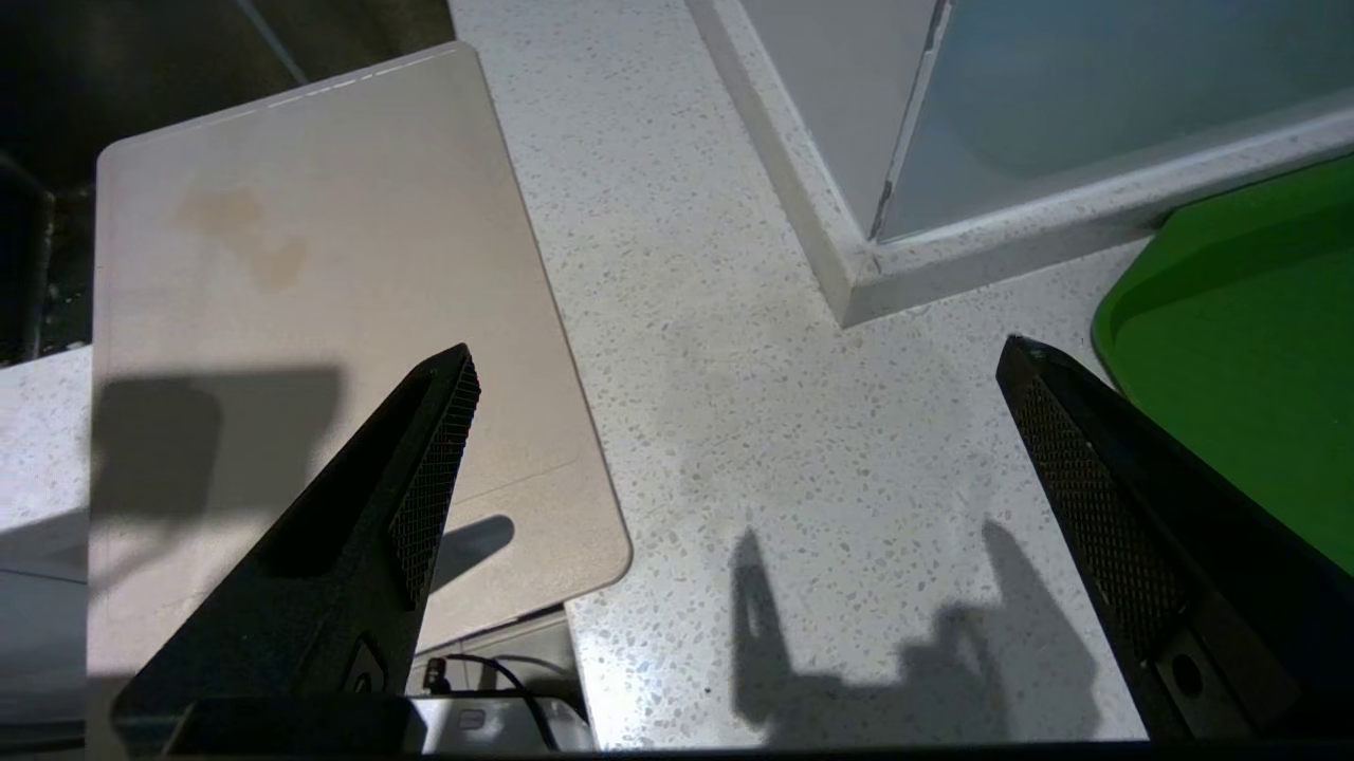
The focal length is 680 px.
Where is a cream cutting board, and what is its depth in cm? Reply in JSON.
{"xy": [297, 316], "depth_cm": 38.0}
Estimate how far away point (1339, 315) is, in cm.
33.9
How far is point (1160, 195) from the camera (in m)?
0.337
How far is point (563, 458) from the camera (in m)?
0.334
